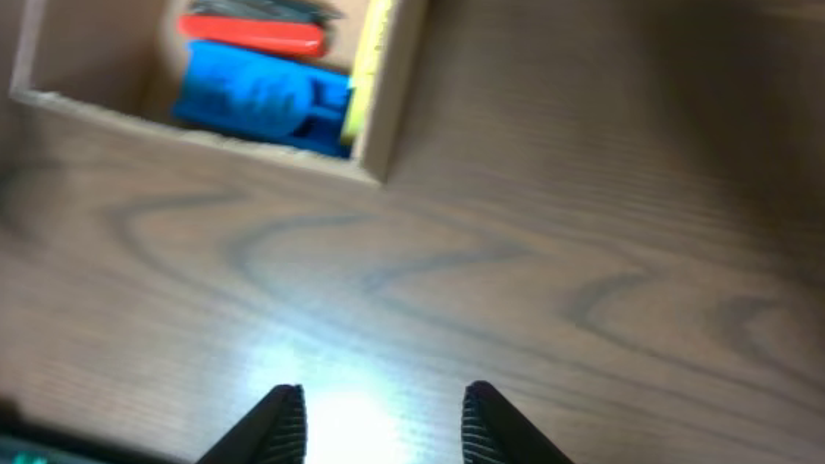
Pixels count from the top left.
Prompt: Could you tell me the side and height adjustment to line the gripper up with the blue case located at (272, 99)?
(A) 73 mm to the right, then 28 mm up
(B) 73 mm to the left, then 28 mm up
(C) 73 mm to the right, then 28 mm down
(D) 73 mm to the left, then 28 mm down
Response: (B) 73 mm to the left, then 28 mm up

